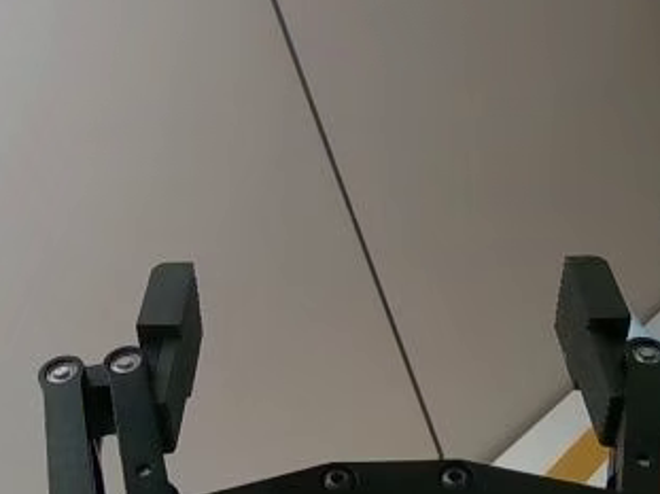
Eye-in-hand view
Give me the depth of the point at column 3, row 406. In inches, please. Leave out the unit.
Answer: 18.2
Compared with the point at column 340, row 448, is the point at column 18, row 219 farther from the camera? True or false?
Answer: false
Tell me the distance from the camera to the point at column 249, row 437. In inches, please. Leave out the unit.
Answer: 22.1
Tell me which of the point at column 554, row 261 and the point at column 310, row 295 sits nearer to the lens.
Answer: point at column 310, row 295
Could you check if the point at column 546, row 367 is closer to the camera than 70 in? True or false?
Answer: true
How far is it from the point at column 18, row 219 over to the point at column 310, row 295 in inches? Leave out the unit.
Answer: 7.9
